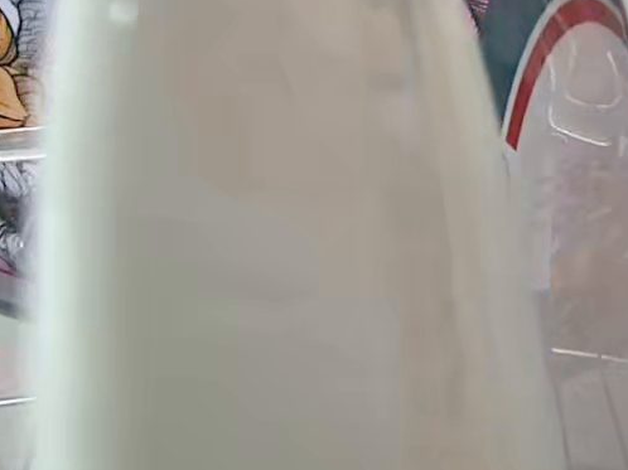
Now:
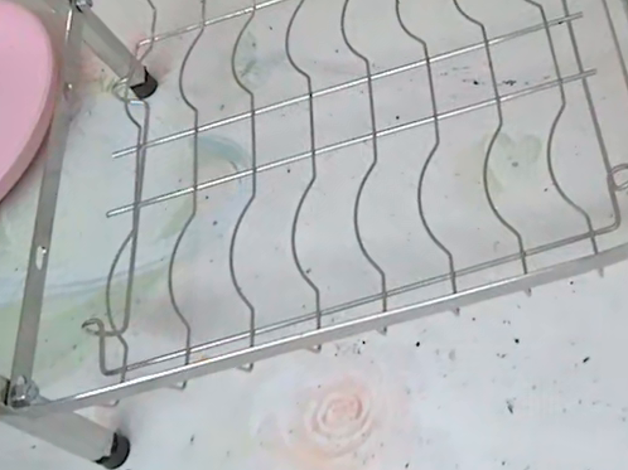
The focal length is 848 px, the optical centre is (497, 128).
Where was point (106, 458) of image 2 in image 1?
out of view
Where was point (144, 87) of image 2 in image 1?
out of view
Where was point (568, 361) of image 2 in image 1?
out of view
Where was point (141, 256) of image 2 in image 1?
out of view
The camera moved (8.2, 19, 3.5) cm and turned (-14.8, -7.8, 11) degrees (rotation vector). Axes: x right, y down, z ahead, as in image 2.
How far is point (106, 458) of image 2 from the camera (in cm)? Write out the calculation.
In image 1: out of view, so can't triangulate
Depth ~ 42.8 cm
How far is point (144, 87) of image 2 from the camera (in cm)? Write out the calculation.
In image 1: out of view, so can't triangulate
Depth ~ 56.2 cm
